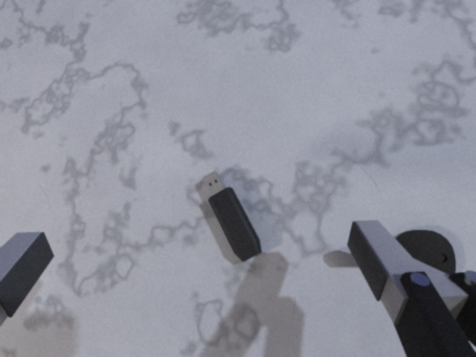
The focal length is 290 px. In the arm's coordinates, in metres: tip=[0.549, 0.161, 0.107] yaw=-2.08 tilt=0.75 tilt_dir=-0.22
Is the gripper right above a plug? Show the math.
Plug: pixel (232, 219)
Going straight down, the gripper lands at: (233, 236)
Gap right in the picture ≈ 0.000 m
Gap up in the picture ≈ 0.009 m
Picture right, in the arm's axes = (cos(yaw), sin(yaw)) = (cos(-2.08), sin(-2.08)) = (-0.487, -0.873)
Picture up, in the arm's axes = (-sin(yaw), cos(yaw)) = (0.873, -0.487)
Move = gap right × picture right + gap up × picture up = 0.000 × (-0.487, -0.873) + 0.009 × (0.873, -0.487) = (0.008, -0.004) m
New position = tip + move = (0.549, 0.161) + (0.008, -0.004) = (0.557, 0.157) m
Length of the move = √(0.008² + (-0.004)²) = 0.009 m
Lined up (within 0.02 m)? 0.009 < 0.02, so yes
